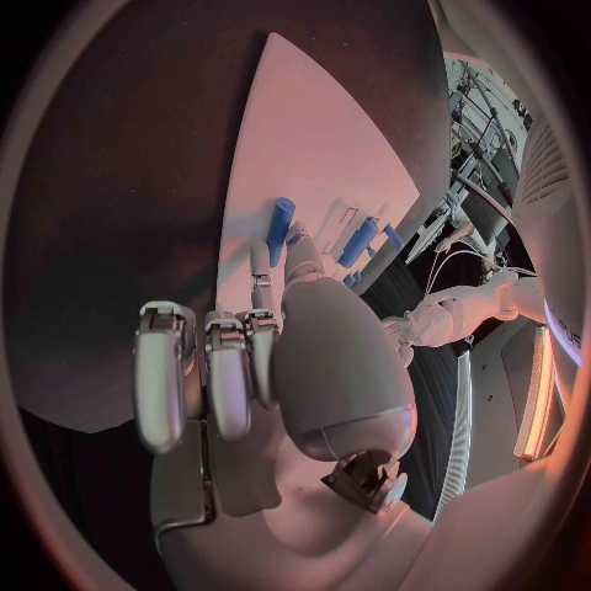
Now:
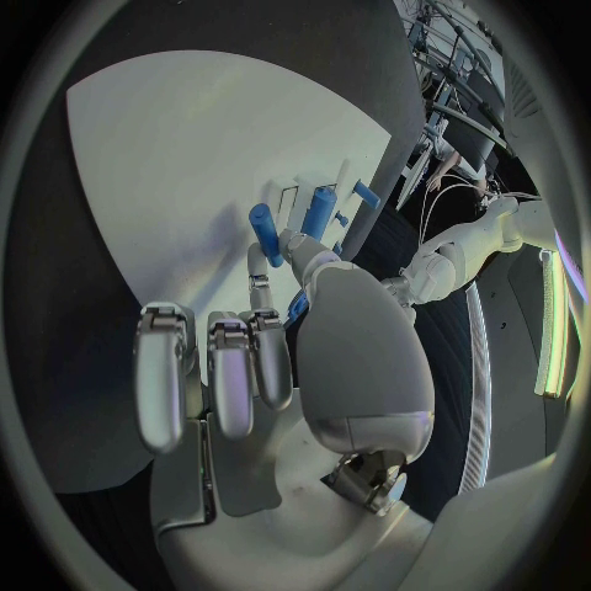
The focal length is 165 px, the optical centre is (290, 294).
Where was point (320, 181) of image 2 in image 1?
[369, 212]
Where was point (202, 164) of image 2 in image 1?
[313, 162]
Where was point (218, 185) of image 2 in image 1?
[314, 182]
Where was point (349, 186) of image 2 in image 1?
[382, 225]
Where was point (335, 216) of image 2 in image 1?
[367, 246]
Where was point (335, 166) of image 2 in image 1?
[377, 205]
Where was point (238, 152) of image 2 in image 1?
[333, 167]
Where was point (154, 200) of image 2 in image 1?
[278, 165]
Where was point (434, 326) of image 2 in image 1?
[422, 382]
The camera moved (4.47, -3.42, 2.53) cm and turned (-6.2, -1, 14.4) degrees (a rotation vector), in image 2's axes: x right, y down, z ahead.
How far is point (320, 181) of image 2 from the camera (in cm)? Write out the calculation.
Same point in image 1: (369, 212)
Lens distortion: too large to triangulate
Estimated depth ≈ 13.9 cm
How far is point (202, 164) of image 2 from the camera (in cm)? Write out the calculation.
Same point in image 1: (313, 162)
Lens distortion: too large to triangulate
Estimated depth ≈ 7.1 cm
